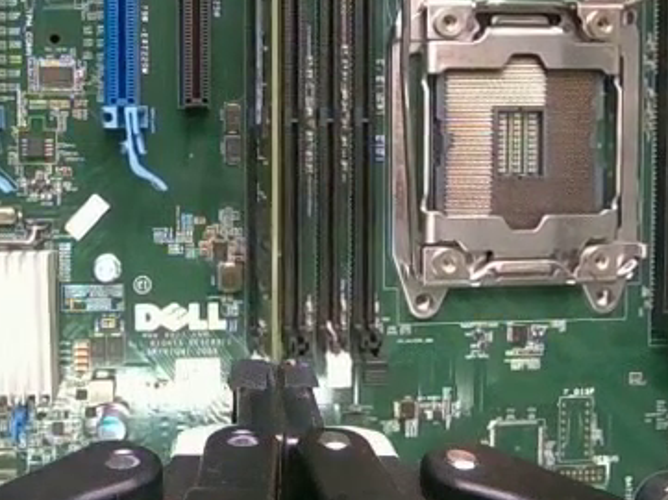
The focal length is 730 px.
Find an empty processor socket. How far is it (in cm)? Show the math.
Pixel: (515, 136)
Edges: (512, 3), (517, 284)
Apparent span = √((517 - 512)² + (284 - 3)²) = 281 px
Actual span ≈ 8.2 cm
Depth = focal length × actual span / apparent span = 730 × 8.2 / 281 = 21.3 cm
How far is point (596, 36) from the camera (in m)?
0.212
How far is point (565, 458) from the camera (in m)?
0.221
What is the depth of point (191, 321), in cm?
21.1
